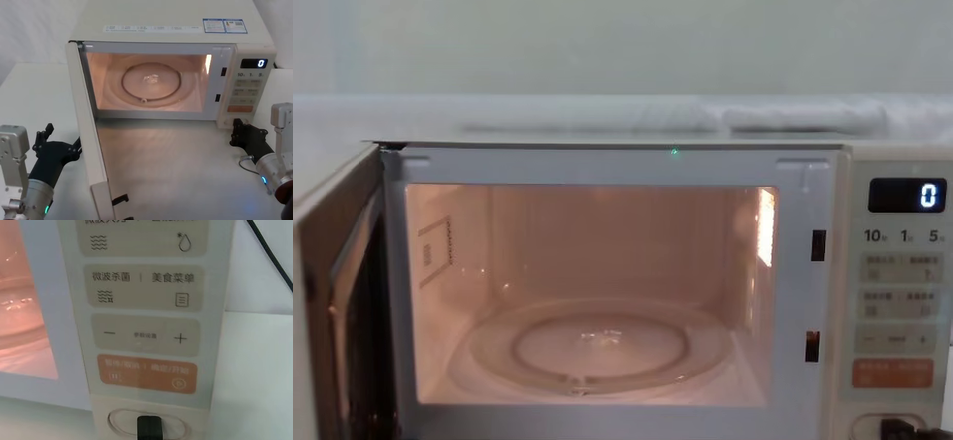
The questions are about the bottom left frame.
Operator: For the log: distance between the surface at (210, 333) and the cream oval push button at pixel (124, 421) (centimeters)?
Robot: About 9.0 cm, straight-line.
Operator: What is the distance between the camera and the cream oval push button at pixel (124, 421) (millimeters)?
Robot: About 173 mm.
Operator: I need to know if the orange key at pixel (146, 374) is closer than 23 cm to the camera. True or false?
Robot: True
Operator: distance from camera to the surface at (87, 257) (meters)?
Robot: Roughly 0.122 m.
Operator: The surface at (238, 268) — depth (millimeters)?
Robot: 401 mm from the camera.
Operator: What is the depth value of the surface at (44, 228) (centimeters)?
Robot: It's roughly 12.0 cm from the lens.
